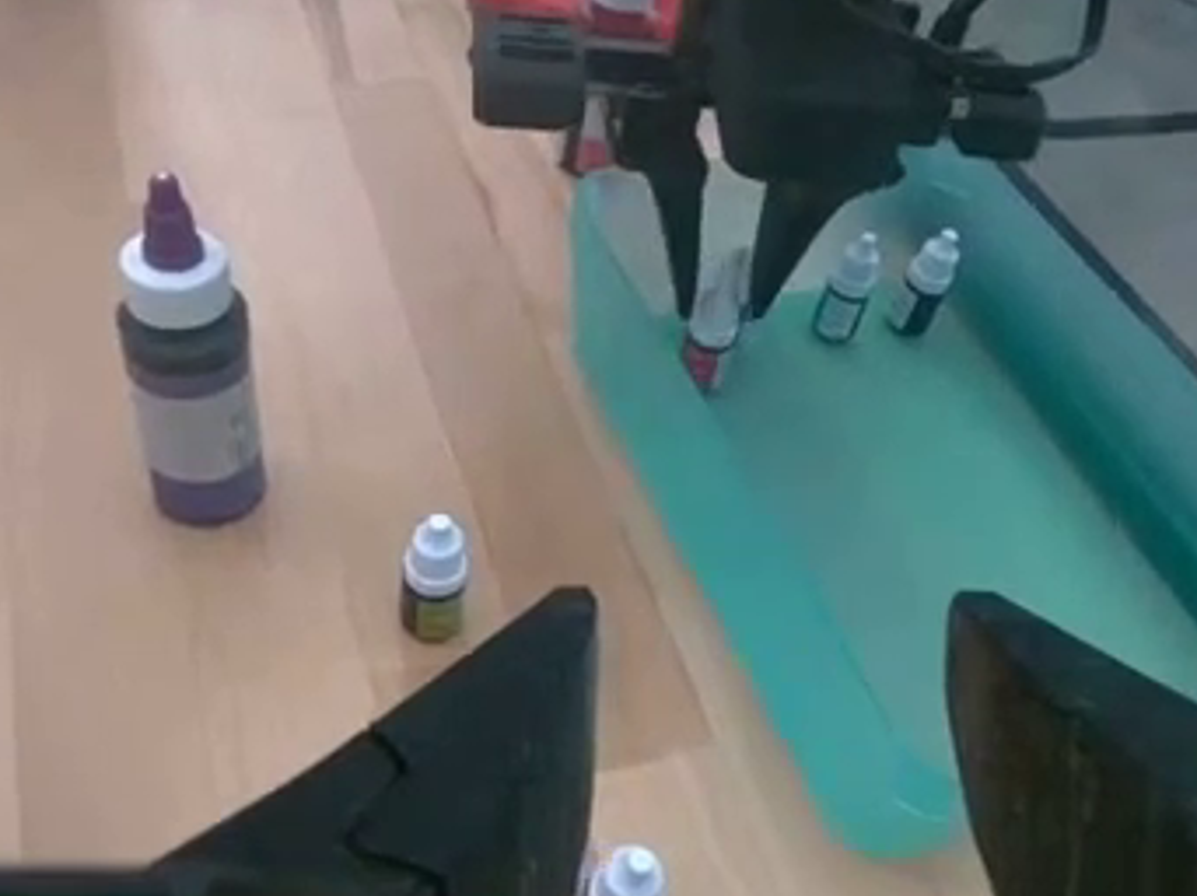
**To slide the purple bottle at <183, 316> toward the centre of the photo, which side of it should I push, right or left?
[A] right
[B] left**
B

**Suppose the small white-capped bottle at <624, 887> is pushed on its right side, camera view. Does it slide toward the purple bottle at <183, 316>?
[A] yes
[B] no**
A

**Suppose the teal tray at <1006, 456> gets flicked horizontally so it leaves the picture as soon as possible. Does it go right or left?
[A] left
[B] right**
B

**A crop window starts centred on the image; to bring it closer to the teal tray at <1006, 456>, should it slide left or right?
[A] left
[B] right**
B

